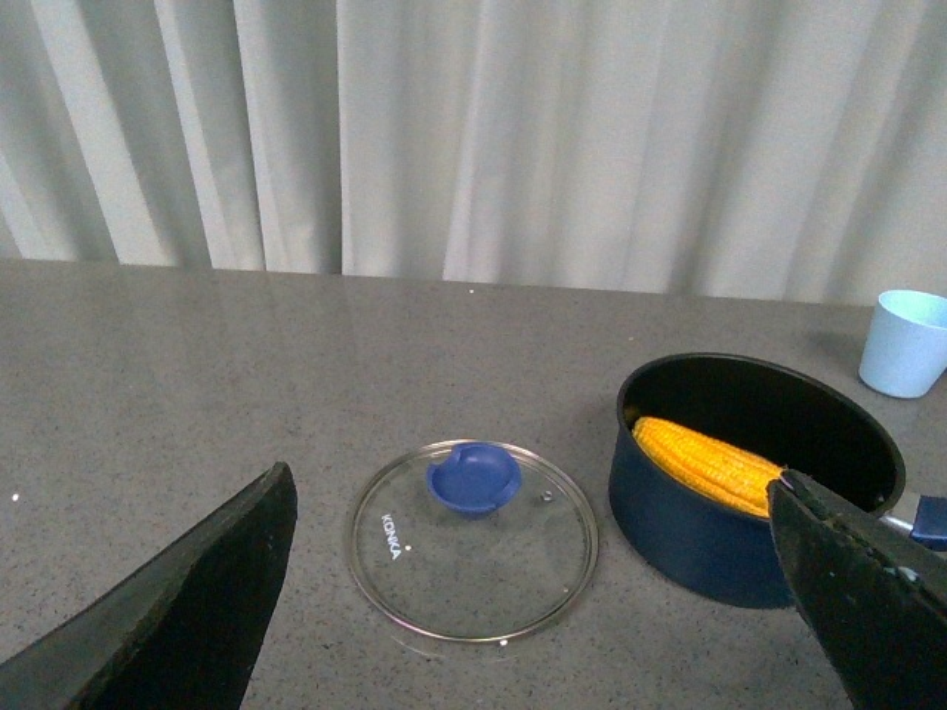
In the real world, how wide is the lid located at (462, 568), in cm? about 16.7 cm
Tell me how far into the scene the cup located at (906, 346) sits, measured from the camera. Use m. about 0.531 m
